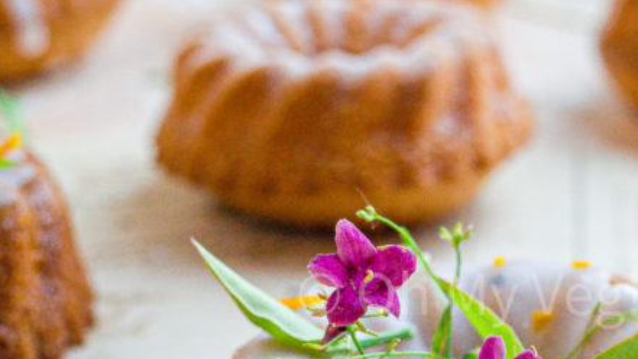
The straight-line distance between the edible flower garnish @ (441, 358) and the small pink flower @ (359, 277) is 2.3 cm.
The true width of the small pink flower @ (359, 277) is 1.5 cm.
The camera's distance to the edible flower garnish @ (441, 358) comes out to 30.8 cm.
